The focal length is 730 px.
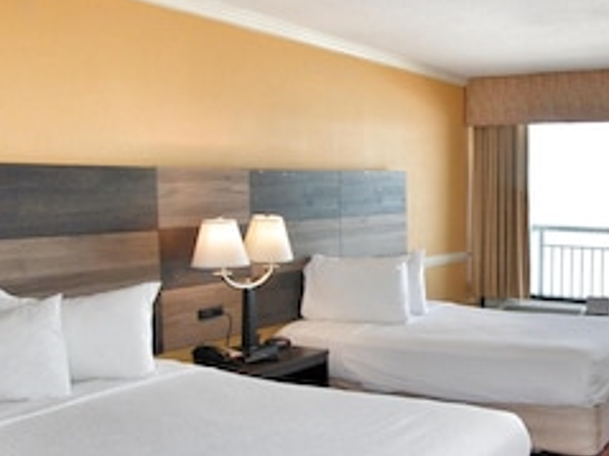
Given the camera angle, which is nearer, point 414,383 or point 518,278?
point 414,383

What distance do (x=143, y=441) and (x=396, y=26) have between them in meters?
3.04

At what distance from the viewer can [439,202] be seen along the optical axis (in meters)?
6.33

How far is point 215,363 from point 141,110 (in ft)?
4.42

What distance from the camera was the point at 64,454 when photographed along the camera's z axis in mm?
2481

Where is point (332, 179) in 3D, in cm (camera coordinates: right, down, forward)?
(22, -32, 507)

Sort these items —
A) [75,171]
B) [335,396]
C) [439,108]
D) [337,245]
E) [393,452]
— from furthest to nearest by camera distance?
[439,108] → [337,245] → [75,171] → [335,396] → [393,452]

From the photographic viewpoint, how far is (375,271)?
4.58m

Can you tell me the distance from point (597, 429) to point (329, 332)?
1.67 metres

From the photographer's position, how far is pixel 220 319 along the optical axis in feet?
14.3

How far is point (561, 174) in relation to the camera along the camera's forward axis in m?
6.70

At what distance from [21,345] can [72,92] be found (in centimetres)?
127

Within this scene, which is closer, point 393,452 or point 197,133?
point 393,452

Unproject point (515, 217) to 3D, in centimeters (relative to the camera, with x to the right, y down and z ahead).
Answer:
(192, -9, 636)

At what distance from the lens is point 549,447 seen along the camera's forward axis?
139 inches

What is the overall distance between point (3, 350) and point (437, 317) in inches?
100.0

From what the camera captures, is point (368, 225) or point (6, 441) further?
point (368, 225)

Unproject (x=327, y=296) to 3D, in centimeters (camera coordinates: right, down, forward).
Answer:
(17, 44, 466)

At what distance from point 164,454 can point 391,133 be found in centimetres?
376

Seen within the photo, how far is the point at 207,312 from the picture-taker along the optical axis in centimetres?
429

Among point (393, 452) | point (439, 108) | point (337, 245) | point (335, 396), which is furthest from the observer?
point (439, 108)

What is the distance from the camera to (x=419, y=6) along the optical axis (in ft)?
13.3

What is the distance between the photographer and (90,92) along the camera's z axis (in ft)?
12.5
